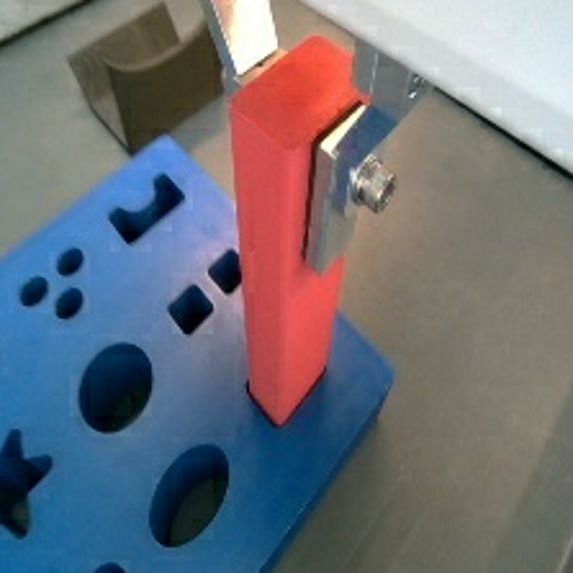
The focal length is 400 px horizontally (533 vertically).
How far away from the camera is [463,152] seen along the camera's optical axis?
40.7 cm

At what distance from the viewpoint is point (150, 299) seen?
0.256 meters

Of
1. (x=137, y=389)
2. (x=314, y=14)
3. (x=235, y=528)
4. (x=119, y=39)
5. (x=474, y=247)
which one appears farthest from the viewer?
(x=314, y=14)

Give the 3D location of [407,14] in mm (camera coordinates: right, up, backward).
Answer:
(22, 37, -74)

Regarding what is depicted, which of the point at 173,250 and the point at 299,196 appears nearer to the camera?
the point at 299,196

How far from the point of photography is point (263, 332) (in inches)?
7.08

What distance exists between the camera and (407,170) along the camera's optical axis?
39.2 centimetres

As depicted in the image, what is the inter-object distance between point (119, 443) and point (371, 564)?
15.7 cm

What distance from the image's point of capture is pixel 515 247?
13.94 inches

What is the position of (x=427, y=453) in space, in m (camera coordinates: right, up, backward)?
(0.094, -0.084, -0.272)

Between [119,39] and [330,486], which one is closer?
[330,486]

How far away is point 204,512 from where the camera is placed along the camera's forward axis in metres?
0.245

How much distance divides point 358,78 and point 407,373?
222mm

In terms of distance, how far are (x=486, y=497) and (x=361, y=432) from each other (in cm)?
9.6

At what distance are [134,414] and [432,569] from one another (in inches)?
7.99

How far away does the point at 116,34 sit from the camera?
0.418 m

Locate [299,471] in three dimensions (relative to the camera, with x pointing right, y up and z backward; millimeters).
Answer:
(7, -74, -213)

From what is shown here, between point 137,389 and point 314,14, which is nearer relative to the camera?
point 137,389

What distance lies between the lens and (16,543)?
0.190m

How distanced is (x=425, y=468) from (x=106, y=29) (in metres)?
0.503

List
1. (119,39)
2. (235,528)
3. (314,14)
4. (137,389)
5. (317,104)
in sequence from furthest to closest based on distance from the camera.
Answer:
1. (314,14)
2. (119,39)
3. (137,389)
4. (235,528)
5. (317,104)

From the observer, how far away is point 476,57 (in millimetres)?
71

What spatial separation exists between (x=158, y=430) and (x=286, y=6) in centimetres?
45.0
